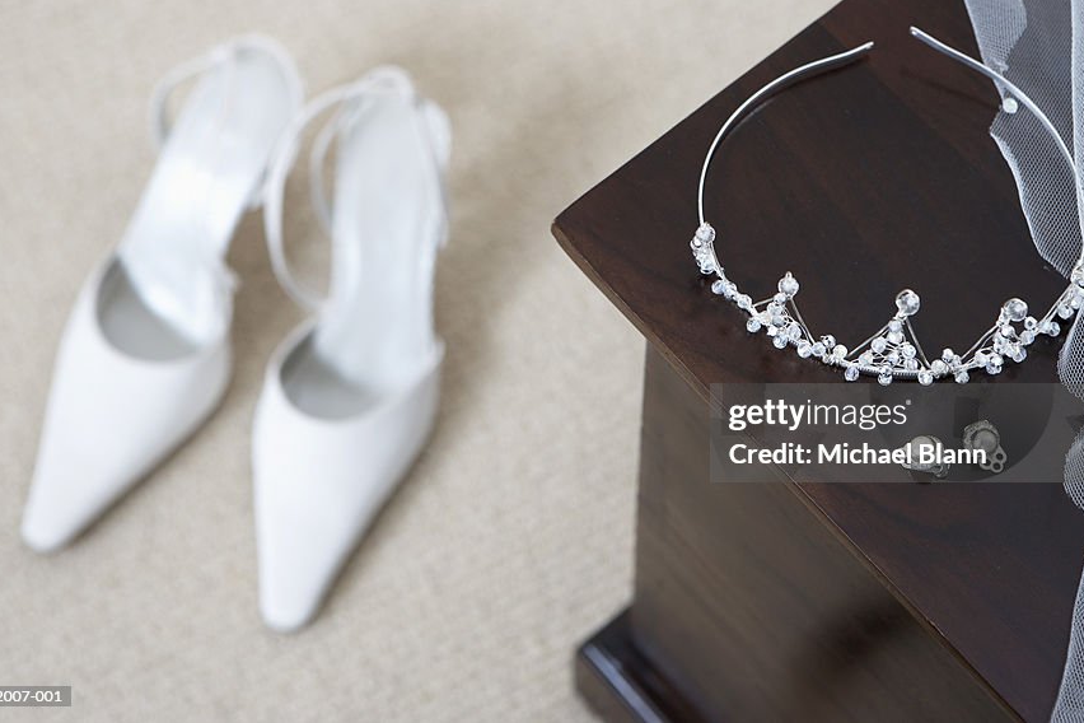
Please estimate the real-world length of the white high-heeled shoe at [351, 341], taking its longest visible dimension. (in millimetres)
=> Somewhere around 264 millimetres.
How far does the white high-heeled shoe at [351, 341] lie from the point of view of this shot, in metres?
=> Its depth is about 0.990 metres.
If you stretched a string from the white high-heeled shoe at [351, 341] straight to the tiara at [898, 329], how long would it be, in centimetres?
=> About 38.5 centimetres.
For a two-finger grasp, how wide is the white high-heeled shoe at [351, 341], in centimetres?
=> That'd be about 7.0 centimetres.
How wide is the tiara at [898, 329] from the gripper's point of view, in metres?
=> 0.118 metres
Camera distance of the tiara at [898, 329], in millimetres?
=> The depth is 667 millimetres.
